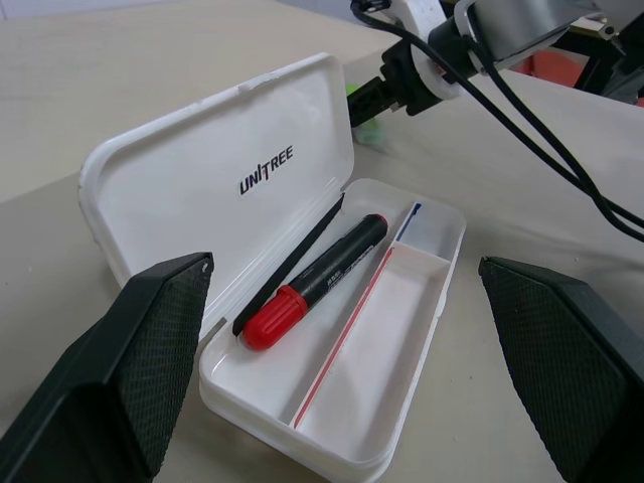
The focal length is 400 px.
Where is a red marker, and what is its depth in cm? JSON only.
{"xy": [296, 297], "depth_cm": 16.3}
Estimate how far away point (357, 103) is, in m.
0.304
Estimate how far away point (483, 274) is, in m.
0.102
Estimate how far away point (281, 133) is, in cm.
18.0
